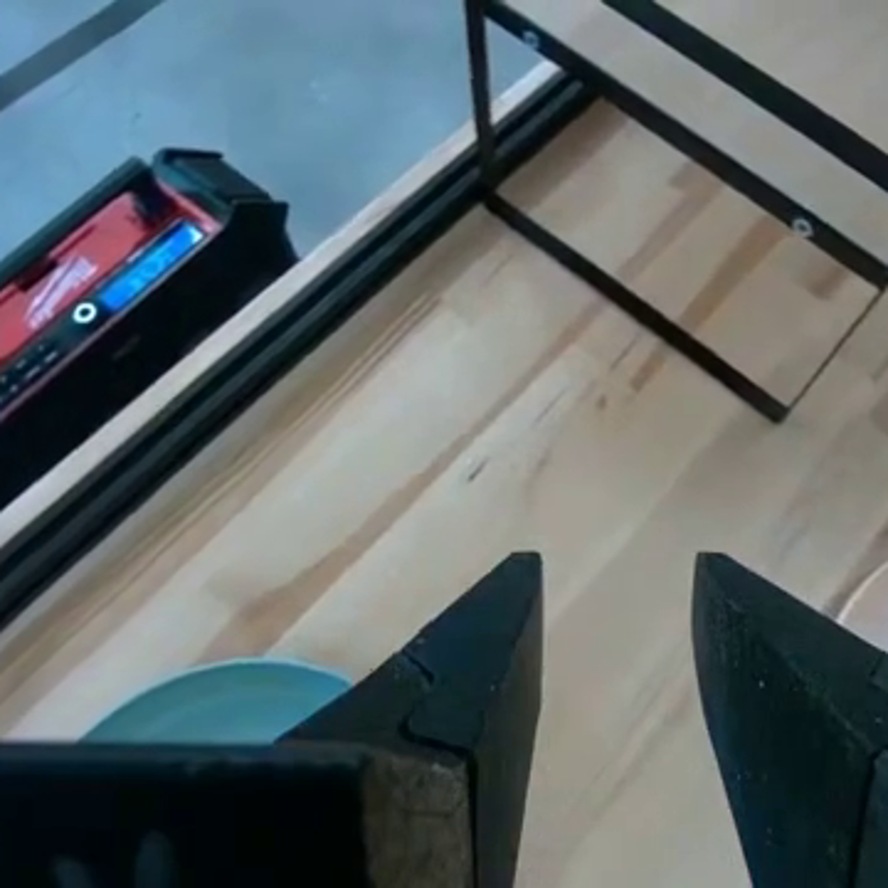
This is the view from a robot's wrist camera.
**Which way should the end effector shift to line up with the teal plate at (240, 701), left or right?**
left

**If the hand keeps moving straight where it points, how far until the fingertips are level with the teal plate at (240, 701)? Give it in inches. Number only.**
7.4

